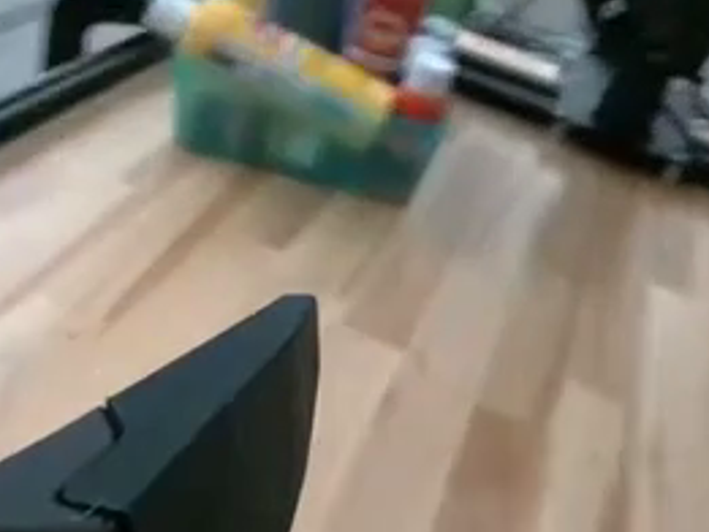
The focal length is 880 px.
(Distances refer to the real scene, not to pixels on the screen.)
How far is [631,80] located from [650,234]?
6.40 inches

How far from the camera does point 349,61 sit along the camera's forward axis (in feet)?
2.033

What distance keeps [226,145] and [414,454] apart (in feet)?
0.883

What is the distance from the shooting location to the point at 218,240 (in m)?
0.529

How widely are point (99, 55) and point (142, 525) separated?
62.7 centimetres

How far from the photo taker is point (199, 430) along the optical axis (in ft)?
0.245

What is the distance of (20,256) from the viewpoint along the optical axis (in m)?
0.477

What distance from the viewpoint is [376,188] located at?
0.603m

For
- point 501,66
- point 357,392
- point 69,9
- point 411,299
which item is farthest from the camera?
point 501,66

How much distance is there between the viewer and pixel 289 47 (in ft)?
1.857

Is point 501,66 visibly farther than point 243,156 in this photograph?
Yes

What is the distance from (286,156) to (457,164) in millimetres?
156

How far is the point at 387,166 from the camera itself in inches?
23.32

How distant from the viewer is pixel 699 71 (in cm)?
74.2

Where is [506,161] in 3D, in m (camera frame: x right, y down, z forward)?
(0.126, -0.087, 0.715)

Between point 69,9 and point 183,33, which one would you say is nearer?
point 183,33

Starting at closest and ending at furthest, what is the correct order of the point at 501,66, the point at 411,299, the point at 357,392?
the point at 357,392 < the point at 411,299 < the point at 501,66

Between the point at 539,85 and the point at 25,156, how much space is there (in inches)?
19.01

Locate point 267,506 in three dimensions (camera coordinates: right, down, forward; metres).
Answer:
(-0.008, 0.024, 0.093)

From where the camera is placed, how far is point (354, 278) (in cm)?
53.0

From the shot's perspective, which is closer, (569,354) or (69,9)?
(569,354)

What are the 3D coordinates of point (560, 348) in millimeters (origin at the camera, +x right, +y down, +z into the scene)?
(123, 49, 518)

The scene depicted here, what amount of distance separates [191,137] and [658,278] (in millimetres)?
340
